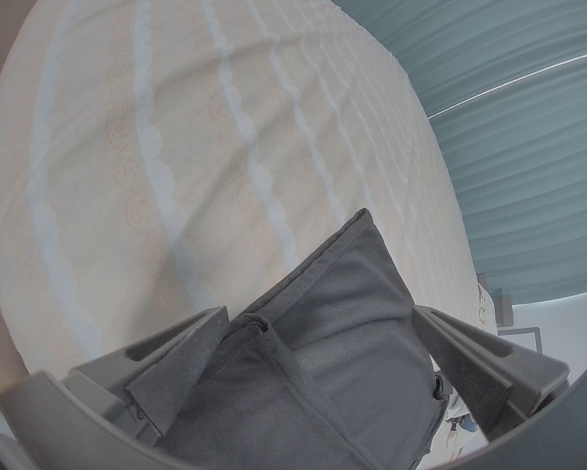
Distance of the spot at pixel 202,68 relative to the spot at pixel 418,228?
(A) 0.44m
(B) 0.86m

A

Distance of the spot at pixel 296,132 relative to the spot at pixel 466,257?
(A) 2.00m
(B) 1.13m

B

Distance of the spot at pixel 346,284 relative to the spot at pixel 169,72?
(A) 0.39m
(B) 0.25m

B

Given the spot at pixel 401,240 and the spot at pixel 346,284, return the one farther from the camera.
(A) the spot at pixel 346,284
(B) the spot at pixel 401,240

B

Along the viewing direction, how far away is the spot at pixel 418,228?
(A) 0.37m
(B) 1.77m
(C) 0.81m
(D) 3.85m

A

The spot at pixel 296,132 nearer to the lens than the spot at pixel 466,257?
(A) Yes
(B) No

A

Camera-to-spot at pixel 169,72 range?
(A) 0.06m
(B) 0.11m

B

Along the viewing direction, how far away is the spot at pixel 202,68?
(A) 0.24m
(B) 0.13m

B

